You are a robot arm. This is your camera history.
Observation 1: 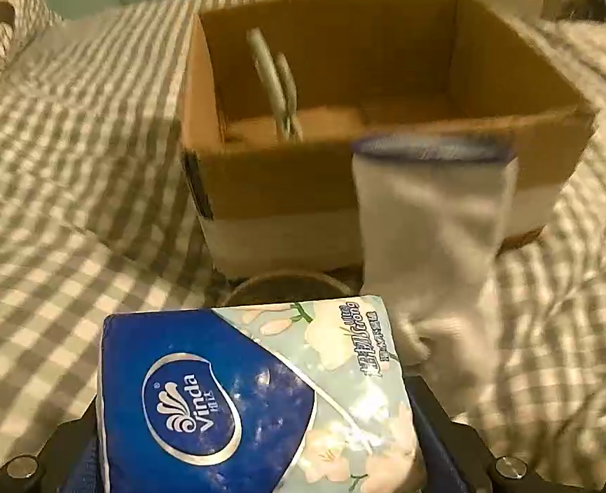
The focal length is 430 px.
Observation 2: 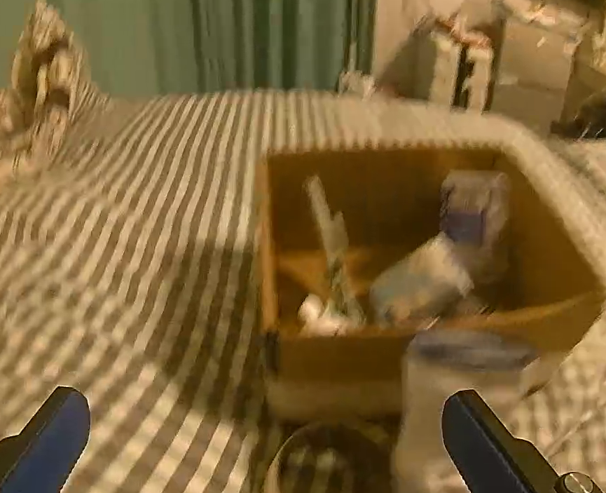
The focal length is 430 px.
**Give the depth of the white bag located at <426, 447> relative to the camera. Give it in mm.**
183 mm.

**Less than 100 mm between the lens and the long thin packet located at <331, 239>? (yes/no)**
No.

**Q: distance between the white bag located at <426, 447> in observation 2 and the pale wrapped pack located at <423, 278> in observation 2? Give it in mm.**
150 mm.

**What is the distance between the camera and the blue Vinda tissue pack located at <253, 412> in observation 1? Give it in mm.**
84 mm.

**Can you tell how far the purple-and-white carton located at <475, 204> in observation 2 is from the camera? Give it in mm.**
323 mm.

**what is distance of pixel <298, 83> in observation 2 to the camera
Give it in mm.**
2215 mm.

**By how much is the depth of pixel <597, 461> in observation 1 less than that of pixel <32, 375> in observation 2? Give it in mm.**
51 mm.

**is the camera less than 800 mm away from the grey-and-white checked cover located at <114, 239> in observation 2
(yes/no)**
Yes.

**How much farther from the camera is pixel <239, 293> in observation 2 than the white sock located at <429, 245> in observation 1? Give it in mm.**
204 mm.

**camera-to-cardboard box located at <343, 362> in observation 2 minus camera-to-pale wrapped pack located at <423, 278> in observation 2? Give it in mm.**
-96 mm.

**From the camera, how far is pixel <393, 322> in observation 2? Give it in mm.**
318 mm.

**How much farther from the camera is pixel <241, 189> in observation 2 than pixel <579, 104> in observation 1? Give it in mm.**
271 mm.

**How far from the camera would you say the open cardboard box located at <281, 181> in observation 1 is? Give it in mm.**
184 mm.

